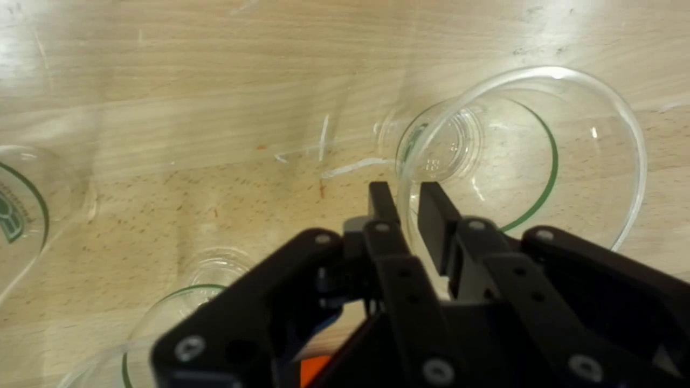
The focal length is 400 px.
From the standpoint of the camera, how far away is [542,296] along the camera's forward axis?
3.43 inches

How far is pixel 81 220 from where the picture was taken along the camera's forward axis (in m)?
0.246

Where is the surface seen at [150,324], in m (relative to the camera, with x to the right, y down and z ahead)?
(-0.133, 0.088, 0.269)

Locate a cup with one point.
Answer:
[552, 162]

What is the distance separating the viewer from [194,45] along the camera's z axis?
0.223 meters

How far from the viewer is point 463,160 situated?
0.267 m

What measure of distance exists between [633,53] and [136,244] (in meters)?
0.337

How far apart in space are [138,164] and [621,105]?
31.0cm

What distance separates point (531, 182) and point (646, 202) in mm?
87

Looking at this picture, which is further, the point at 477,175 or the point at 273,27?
the point at 477,175

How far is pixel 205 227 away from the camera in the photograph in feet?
0.836

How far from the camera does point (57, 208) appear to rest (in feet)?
0.795

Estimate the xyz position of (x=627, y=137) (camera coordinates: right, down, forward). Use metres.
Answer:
(0.193, -0.039, 0.271)

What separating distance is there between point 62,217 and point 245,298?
0.214m

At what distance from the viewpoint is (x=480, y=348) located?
0.081 meters

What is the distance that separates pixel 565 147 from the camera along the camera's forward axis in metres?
0.272

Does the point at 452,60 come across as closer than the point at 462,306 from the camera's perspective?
No

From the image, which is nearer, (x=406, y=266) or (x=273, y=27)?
(x=406, y=266)
